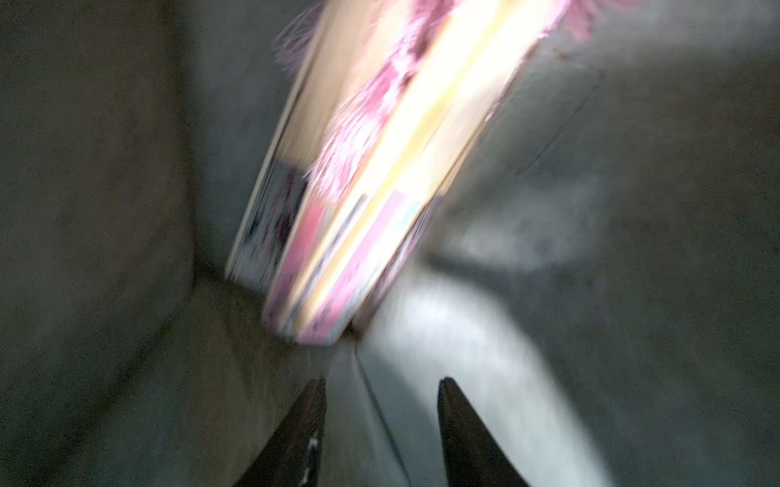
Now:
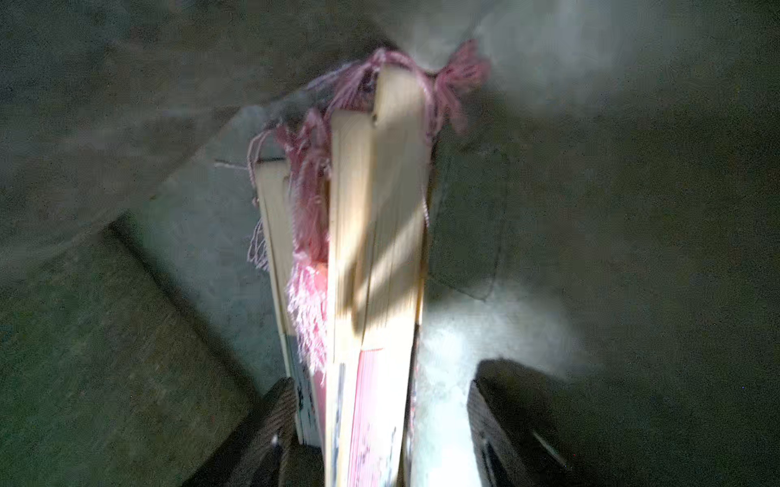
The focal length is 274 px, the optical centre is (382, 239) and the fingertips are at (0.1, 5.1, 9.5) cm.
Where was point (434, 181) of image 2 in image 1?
[521, 72]
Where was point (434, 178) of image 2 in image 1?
[523, 70]
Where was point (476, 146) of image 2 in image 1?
[575, 58]
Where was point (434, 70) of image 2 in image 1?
out of view
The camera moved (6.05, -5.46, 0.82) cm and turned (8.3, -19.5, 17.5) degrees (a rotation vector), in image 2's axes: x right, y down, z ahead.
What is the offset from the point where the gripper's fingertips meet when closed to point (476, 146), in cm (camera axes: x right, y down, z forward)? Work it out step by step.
In image 1: (575, 58)
Lens distortion: small
With the camera's turn undone = (575, 58) rotated by (-8.3, 19.5, -17.5) degrees = (643, -8)
Shift in x = 643 - 476 = 167 px
Pixels from centre = 643 - 382 = 261 px
Depth = (focal length * move right - pixels from centre * move ahead) / shift = (274 * 6.05 - 261 * 0.82) / 167 = (1657.7 - 214.02) / 167 = 1443.68 / 167 = 8.6 cm
Right of the camera: about 3.0 cm
Down from the camera: about -2.7 cm
From the fingertips = (right, down, depth) - fingertips = (3.0, -2.7, 8.6) - (0.1, 5.1, 9.5) = (2.9, -7.8, -0.9) cm
Between the fingers? no
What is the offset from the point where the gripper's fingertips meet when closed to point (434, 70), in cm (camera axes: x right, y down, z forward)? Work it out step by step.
In image 1: out of view, so can't triangulate
Estimated depth: about 7.7 cm
Right of the camera: about 1.5 cm
Down from the camera: about -4.4 cm
From the fingertips = (right, down, depth) - fingertips = (1.5, -4.4, 7.7) - (0.1, 5.1, 9.5) = (1.4, -9.5, -1.8) cm
Between the fingers? no
